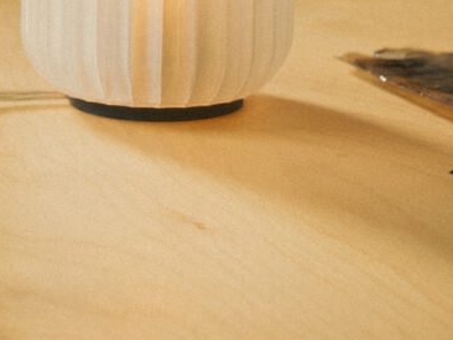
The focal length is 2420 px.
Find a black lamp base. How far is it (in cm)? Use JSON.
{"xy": [157, 110], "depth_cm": 134.5}
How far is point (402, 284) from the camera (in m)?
1.16
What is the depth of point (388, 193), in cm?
124.9
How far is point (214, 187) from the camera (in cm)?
125.4
